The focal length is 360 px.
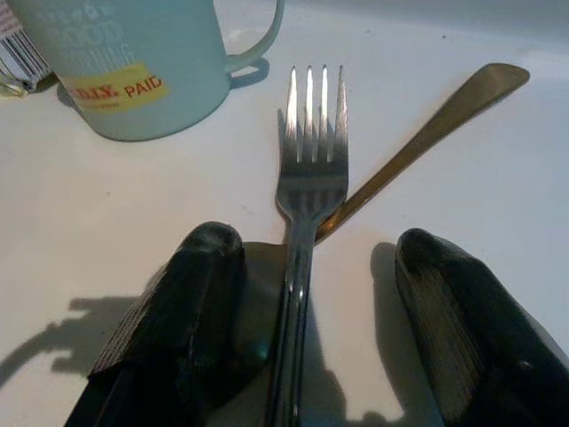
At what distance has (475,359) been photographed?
6.0 cm

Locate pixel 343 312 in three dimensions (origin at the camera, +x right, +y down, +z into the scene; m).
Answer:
(0.016, 0.029, 0.104)

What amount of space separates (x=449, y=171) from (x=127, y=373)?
12.5cm

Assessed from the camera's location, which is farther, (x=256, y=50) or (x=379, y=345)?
(x=256, y=50)

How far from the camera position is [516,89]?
162mm

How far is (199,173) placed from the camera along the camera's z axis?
0.15m

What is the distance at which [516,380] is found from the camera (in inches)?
2.17

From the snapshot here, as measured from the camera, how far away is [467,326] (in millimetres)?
62

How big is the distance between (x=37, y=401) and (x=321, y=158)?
0.12 meters

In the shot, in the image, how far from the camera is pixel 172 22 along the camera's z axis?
0.14 meters

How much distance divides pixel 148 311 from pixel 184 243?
0.02 m

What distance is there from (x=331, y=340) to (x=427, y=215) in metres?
0.06

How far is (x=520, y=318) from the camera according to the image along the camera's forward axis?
62 millimetres

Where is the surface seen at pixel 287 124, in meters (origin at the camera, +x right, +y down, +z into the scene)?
(0.000, -0.036, 0.149)

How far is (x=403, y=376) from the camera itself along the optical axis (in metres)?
0.09

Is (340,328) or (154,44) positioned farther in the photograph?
(154,44)

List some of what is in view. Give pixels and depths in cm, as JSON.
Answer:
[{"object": "spoon", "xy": [427, 143], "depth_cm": 14.2}, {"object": "fork", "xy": [307, 187], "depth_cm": 12.8}, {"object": "mug", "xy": [125, 62], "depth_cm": 14.0}]
